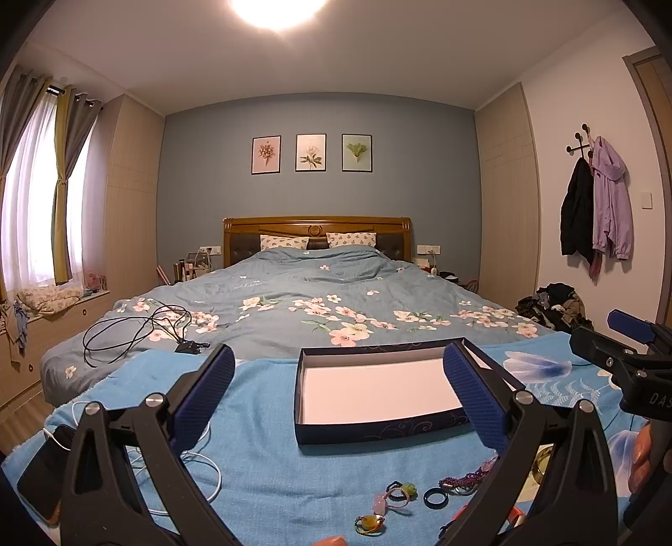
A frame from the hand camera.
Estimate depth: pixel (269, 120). I'd estimate 2.28 m.
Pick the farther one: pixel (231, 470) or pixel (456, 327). The more distant is pixel (456, 327).
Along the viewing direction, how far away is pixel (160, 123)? I'd say 2.10 m.
